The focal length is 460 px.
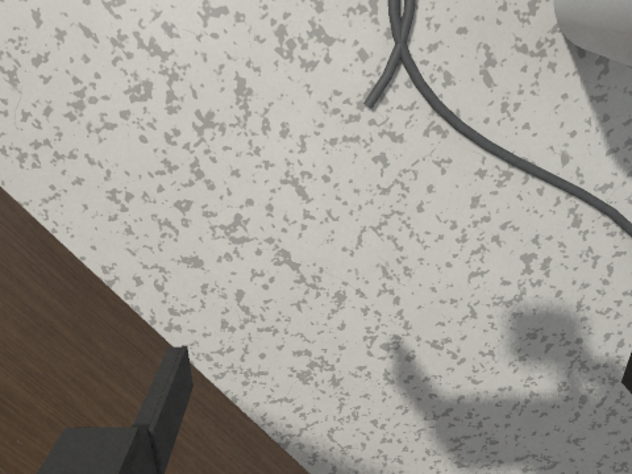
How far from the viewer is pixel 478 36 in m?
0.23

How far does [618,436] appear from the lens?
0.33 m

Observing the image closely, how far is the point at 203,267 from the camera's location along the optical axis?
0.912 feet

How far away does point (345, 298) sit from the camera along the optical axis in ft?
0.94

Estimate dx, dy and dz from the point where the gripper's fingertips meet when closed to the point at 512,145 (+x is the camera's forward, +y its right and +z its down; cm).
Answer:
(14.1, 8.4, -7.9)

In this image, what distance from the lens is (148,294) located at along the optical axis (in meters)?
0.28

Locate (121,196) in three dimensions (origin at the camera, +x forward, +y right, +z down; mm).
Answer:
(260, -110, -23)

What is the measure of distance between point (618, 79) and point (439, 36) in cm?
9.6

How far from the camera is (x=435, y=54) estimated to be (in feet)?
0.76

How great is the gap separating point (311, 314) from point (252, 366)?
5.8 centimetres

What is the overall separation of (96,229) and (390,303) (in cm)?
18.2

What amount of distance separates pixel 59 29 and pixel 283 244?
15.7 cm

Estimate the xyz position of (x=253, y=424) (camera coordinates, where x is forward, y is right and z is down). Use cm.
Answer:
(66.6, -9.1, 27.2)

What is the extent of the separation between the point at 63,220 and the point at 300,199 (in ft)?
0.45

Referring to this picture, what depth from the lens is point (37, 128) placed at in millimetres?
245

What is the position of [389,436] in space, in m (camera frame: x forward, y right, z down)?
(0.333, 0.053, 0.144)

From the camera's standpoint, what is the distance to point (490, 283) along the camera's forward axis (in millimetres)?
283

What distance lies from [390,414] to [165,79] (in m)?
0.26

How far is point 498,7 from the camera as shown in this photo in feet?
0.73
